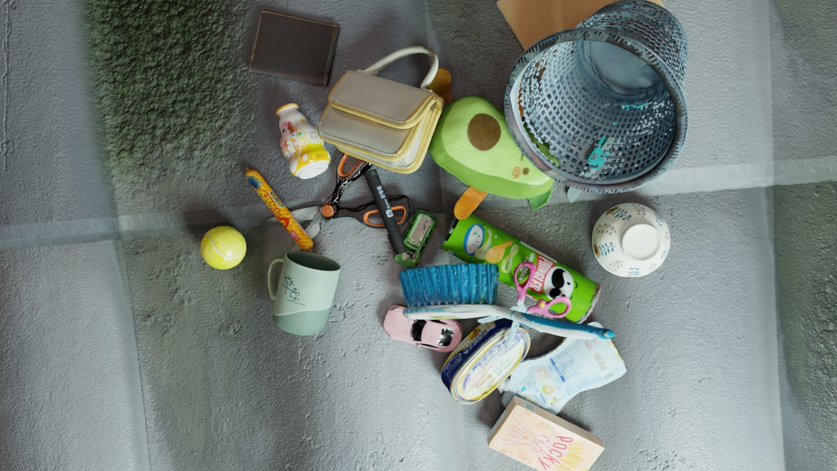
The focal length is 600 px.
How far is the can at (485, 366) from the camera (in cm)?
89.7
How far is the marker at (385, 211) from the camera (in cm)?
88.7
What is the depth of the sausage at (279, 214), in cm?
90.6
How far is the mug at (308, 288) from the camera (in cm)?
89.2
